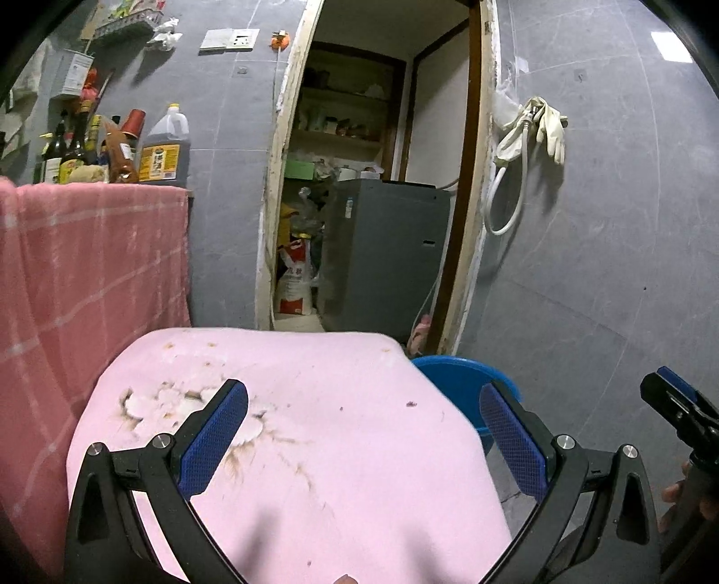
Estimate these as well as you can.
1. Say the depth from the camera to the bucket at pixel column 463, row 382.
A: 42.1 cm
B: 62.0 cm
B
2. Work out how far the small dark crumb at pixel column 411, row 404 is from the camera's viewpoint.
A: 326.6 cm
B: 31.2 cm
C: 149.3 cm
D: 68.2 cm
B
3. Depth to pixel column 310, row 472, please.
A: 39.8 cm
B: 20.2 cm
B
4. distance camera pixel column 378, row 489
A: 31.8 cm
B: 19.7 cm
B
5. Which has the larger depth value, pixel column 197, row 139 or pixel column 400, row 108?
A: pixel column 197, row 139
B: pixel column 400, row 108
B
